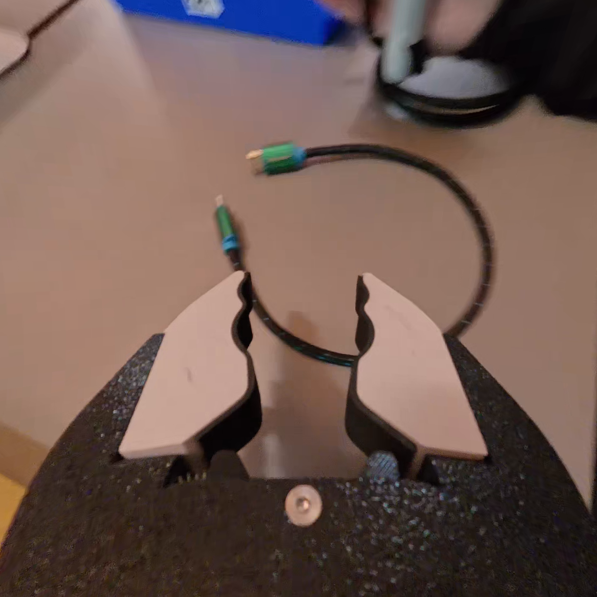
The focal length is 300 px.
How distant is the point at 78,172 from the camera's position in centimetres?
25.8

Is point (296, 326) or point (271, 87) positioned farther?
point (271, 87)

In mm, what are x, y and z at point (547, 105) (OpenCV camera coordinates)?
(197, -152, 231)

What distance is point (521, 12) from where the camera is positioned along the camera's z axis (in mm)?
197

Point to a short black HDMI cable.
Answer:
[482, 250]

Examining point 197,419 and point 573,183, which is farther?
point 573,183

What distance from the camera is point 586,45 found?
0.645 ft

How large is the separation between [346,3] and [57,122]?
0.897 feet

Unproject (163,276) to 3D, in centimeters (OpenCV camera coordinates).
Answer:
(-9.2, -1.5, 20.8)

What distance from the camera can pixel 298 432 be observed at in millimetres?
160

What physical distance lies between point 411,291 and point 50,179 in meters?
0.304

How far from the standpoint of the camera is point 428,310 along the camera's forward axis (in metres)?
0.180

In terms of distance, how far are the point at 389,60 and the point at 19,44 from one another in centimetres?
41.0

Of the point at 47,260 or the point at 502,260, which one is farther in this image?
the point at 47,260

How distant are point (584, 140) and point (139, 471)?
330 millimetres

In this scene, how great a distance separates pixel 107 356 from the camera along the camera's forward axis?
0.620 ft

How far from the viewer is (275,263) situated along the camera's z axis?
0.668ft

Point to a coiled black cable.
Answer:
[445, 103]

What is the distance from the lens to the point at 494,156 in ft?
0.724
